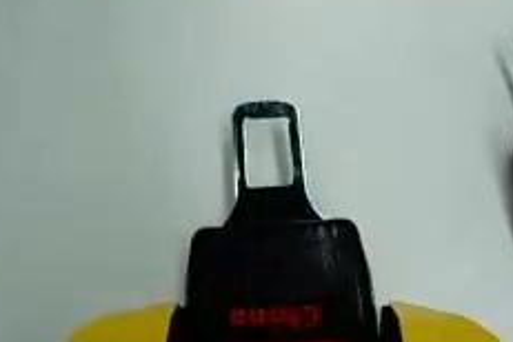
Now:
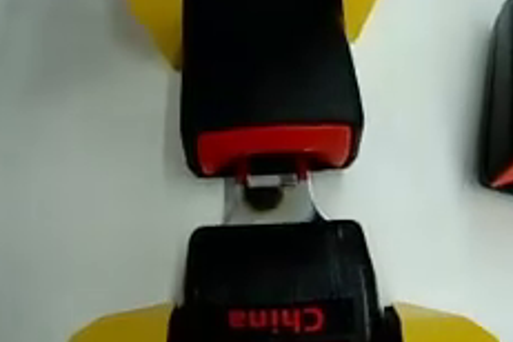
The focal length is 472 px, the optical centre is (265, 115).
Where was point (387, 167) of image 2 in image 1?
out of view
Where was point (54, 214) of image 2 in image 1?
out of view
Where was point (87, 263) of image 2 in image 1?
out of view
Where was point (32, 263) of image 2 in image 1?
[75, 2]
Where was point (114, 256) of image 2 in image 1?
out of view
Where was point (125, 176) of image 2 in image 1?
out of view
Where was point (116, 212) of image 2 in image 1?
out of view
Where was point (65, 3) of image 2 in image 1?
out of view
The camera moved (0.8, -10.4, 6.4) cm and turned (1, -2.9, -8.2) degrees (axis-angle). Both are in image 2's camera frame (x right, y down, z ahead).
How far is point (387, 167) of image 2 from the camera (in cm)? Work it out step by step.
In image 1: out of view, so can't triangulate
Depth by eye ≈ 15.1 cm
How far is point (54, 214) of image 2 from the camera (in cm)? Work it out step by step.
In image 1: out of view, so can't triangulate
Depth by eye ≈ 14.1 cm
